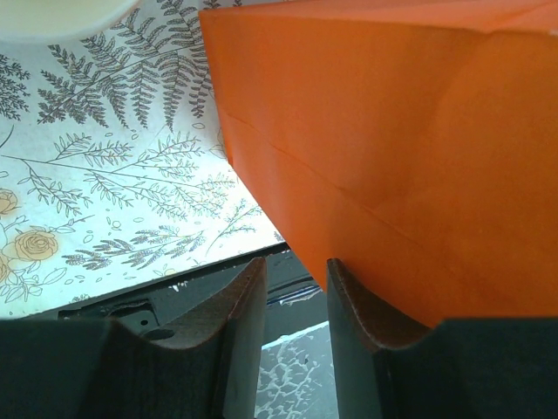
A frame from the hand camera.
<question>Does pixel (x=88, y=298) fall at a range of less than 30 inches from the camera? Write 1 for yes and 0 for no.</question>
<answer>1</answer>
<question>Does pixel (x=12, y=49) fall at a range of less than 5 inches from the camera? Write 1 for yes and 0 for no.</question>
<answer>0</answer>
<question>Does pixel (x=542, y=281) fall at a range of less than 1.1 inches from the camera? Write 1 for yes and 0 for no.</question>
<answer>0</answer>
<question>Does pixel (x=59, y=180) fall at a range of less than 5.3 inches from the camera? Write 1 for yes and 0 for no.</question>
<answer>0</answer>
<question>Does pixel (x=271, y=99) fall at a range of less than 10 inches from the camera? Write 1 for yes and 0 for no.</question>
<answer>1</answer>
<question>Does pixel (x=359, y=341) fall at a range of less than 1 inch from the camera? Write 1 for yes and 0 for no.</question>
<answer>0</answer>
